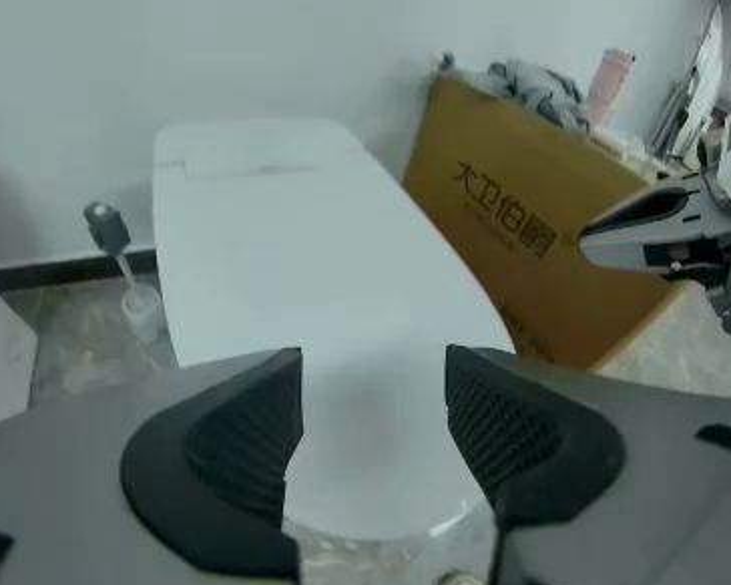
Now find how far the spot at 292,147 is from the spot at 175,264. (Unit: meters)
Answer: About 0.327 metres.
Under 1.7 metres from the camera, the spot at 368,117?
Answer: Yes.
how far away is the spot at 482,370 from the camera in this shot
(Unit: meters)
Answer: About 0.086 metres.
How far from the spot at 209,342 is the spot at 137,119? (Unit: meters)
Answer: About 0.599 metres.
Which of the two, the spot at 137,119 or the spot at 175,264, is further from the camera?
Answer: The spot at 137,119.
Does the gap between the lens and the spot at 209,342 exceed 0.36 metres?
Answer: No.
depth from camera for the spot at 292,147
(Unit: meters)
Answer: About 0.521 metres.
